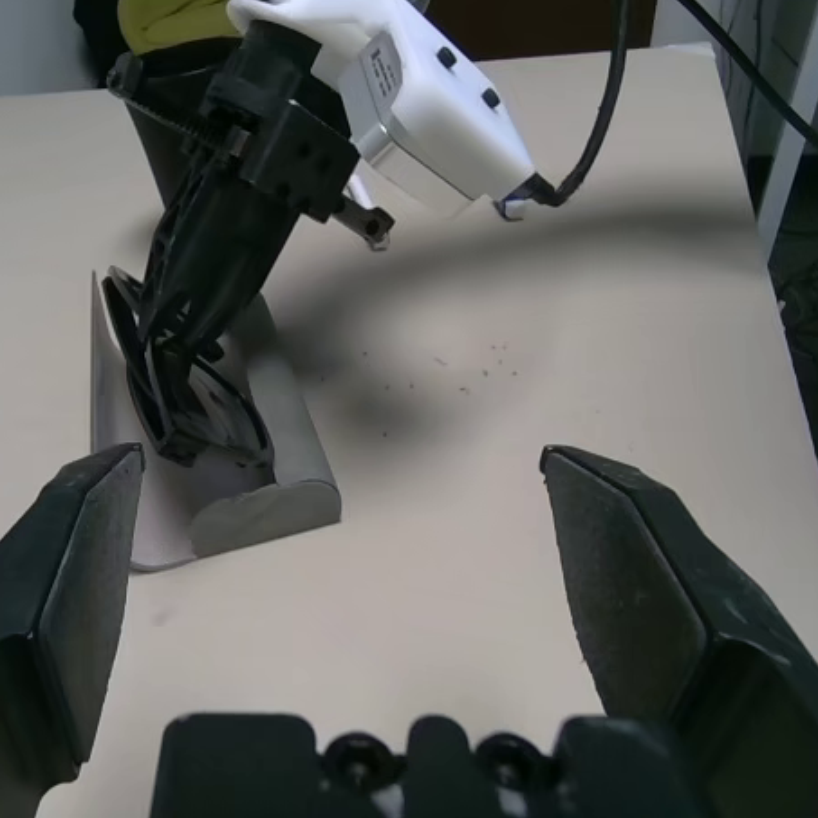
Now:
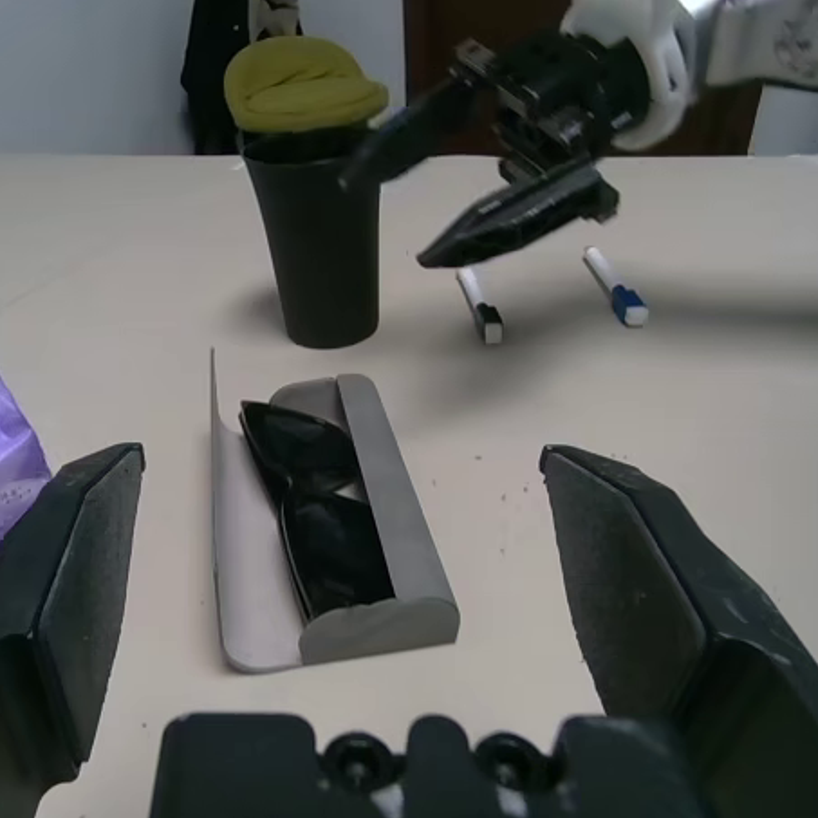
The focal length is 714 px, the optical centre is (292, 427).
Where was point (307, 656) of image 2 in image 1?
[200, 548]
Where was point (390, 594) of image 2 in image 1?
[271, 481]
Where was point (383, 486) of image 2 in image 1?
[266, 386]
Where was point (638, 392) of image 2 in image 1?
[514, 281]
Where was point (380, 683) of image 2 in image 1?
[269, 566]
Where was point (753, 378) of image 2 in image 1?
[620, 258]
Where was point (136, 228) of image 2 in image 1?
[27, 168]
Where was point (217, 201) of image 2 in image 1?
[109, 134]
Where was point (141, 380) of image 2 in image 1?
[37, 316]
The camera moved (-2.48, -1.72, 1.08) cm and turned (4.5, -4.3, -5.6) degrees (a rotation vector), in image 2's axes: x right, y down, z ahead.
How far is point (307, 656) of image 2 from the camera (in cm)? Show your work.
Match in image 1: (200, 548)
Lens distortion: small
With the camera's turn undone = (200, 548) rotated by (-4.5, 4.3, 5.6) degrees = (239, 598)
Disparity in x = 239 - 307 = -68 px
Pixels from centre = 239 - 292 = -53 px
Depth = (focal length * move right - pixels from centre * move ahead) / disparity = (714 * (-2.48) - (-53) * 1.08) / (-68) = (-1770.72 - (-57.24)) / (-68) = -1713.48 / (-68) = 25.2 cm
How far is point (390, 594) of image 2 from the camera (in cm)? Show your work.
Match in image 1: (271, 481)
Lens distortion: small
With the camera's turn undone = (271, 481) rotated by (-4.5, 4.3, 5.6) degrees = (317, 538)
Disparity in x = 317 - 390 = -73 px
Pixels from centre = 317 - 292 = 25 px
Depth = (focal length * move right - pixels from centre * move ahead) / disparity = (714 * (-2.48) - 25 * 1.08) / (-73) = (-1770.72 - 27) / (-73) = -1797.72 / (-73) = 24.6 cm
